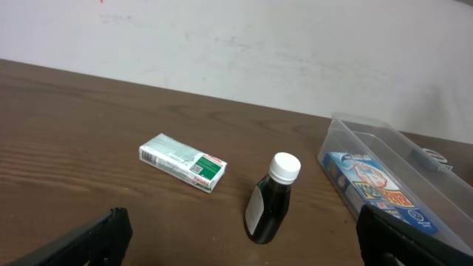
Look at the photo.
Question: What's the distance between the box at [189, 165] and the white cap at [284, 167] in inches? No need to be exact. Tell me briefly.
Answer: About 6 inches, straight-line.

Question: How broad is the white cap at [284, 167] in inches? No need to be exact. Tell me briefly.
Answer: 1 inch, roughly.

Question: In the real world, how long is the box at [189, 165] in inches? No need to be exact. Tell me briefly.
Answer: Looks like 5 inches.

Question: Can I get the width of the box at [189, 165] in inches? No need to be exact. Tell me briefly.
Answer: Roughly 2 inches.

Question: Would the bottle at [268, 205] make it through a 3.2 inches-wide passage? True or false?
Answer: True

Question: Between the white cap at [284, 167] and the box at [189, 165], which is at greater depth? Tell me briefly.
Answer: the box

